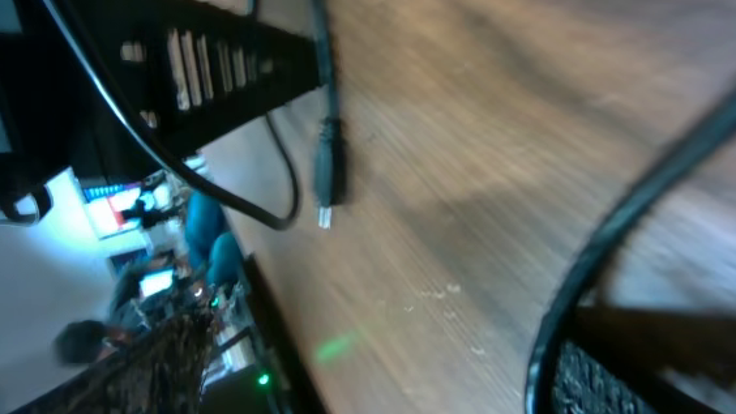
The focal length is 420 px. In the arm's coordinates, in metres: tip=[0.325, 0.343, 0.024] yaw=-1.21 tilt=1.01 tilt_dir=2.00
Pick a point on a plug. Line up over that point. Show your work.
Plug: pixel (330, 159)
Spot straight below the gripper: (490, 278)
Gap right in the image ~ -0.083 m
Gap up in the image ~ 0.002 m
Image right, in the arm's axes = (cos(yaw), sin(yaw)) = (cos(-1.21), sin(-1.21)) = (0.353, -0.936)
Image up, in the arm's axes = (-sin(yaw), cos(yaw)) = (0.936, 0.353)
Move = gap right * image right + gap up * image up = -0.083 * (0.353, -0.936) + 0.002 * (0.936, 0.353) = (-0.027, 0.078) m
New position = tip + move = (0.325, 0.343) + (-0.027, 0.078) = (0.298, 0.421) m
Distance to move = sqrt((-0.027)**2 + 0.078**2) = 0.083 m
Lined up before the move (within 0.02 m)? 0.083 >= 0.02, so no
